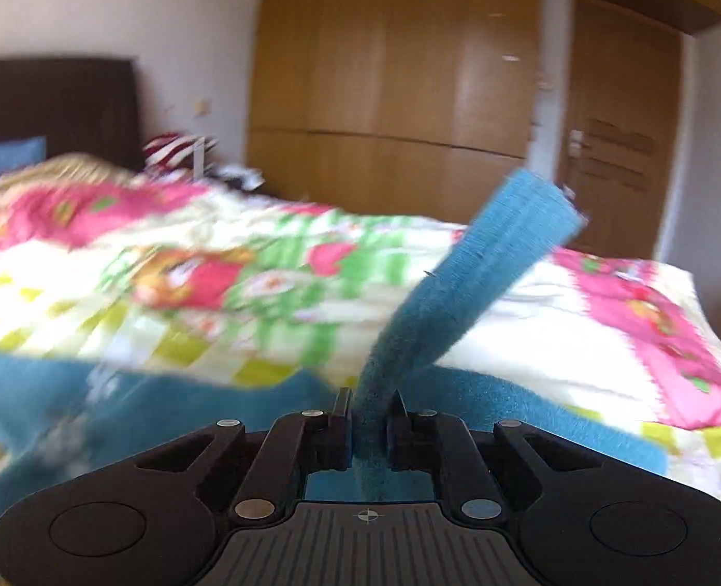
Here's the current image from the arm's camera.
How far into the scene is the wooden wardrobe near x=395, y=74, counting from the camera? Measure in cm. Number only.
180.9
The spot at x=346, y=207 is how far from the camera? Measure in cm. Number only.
216.0
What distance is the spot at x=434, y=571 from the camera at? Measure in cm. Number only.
4.2
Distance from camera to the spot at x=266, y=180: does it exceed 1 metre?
yes
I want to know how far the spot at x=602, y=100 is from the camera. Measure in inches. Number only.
75.9
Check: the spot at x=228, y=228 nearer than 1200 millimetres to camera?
yes
